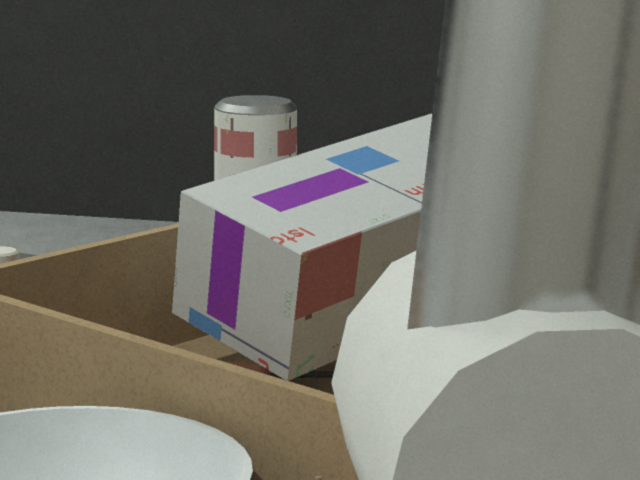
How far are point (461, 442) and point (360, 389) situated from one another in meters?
0.070

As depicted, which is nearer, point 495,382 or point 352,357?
point 495,382

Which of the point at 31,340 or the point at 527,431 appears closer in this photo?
the point at 527,431

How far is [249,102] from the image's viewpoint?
107.8 centimetres

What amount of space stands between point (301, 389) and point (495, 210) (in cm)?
25.8

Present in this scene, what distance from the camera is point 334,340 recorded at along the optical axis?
918mm

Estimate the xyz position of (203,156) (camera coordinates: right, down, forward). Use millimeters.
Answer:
(-102, -73, 1474)

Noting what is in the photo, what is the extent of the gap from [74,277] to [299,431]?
10.52 inches

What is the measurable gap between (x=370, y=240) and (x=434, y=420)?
450mm

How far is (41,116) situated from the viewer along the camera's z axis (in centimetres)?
149.6

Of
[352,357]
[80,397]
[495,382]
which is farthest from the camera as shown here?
[80,397]

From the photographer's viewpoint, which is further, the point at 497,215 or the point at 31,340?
the point at 31,340

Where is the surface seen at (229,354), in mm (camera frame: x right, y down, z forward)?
(-53, 67, 996)

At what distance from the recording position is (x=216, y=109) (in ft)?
3.534

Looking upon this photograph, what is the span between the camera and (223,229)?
0.905 m

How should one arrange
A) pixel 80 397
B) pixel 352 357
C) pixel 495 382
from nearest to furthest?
pixel 495 382, pixel 352 357, pixel 80 397

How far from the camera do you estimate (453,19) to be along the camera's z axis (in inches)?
19.06

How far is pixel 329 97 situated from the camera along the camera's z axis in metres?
1.439

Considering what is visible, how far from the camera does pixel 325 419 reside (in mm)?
705

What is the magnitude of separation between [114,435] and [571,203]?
35.1 centimetres

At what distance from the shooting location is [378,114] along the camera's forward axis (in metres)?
1.434

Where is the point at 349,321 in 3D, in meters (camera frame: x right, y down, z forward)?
(0.010, 0.027, 0.565)

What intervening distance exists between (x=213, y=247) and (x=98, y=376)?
13.8 cm
